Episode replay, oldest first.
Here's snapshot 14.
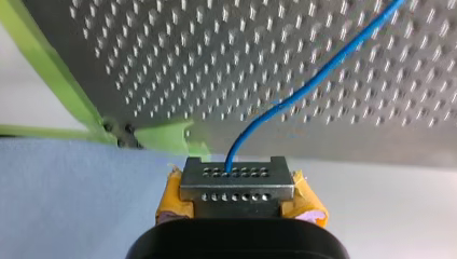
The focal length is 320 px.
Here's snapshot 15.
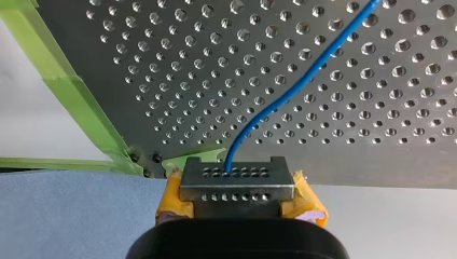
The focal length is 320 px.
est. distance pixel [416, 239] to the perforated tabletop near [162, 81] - 13.9 inches
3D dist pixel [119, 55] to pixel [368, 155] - 9.1 inches
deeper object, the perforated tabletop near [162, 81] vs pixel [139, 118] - Pixel [139, 118]
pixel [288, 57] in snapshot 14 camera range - 10.0 inches
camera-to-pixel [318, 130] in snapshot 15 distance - 11.1 inches
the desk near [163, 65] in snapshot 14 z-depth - 11.4 inches
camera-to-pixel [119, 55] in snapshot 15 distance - 10.5 inches
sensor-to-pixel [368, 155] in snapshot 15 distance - 11.5 inches
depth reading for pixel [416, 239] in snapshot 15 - 15.6 inches
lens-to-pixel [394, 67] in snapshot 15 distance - 8.8 inches
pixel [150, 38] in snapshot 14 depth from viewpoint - 10.6 inches
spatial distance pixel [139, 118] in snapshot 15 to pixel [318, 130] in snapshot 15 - 6.8 inches
